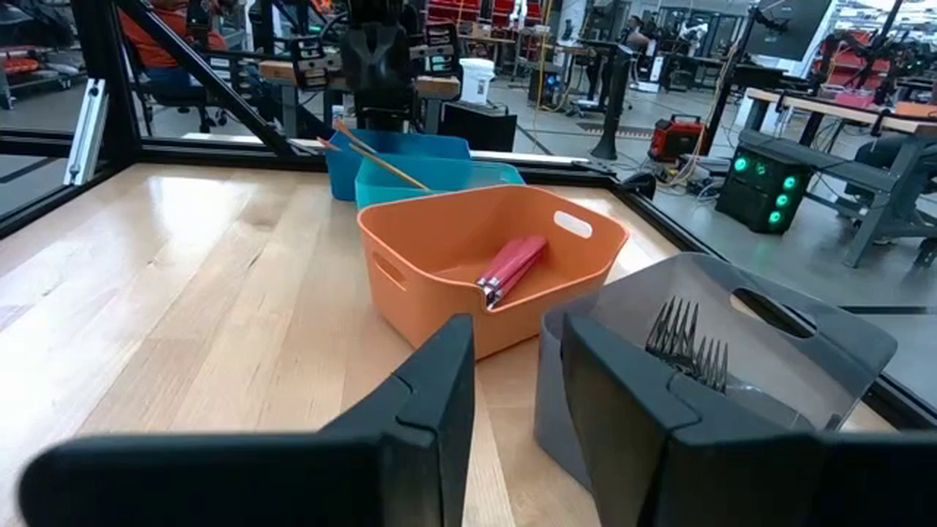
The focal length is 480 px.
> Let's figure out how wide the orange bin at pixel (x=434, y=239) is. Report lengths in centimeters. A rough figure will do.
about 21 cm
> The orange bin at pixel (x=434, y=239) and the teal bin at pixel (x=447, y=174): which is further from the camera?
the teal bin
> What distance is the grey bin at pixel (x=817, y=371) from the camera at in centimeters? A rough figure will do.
about 32 cm
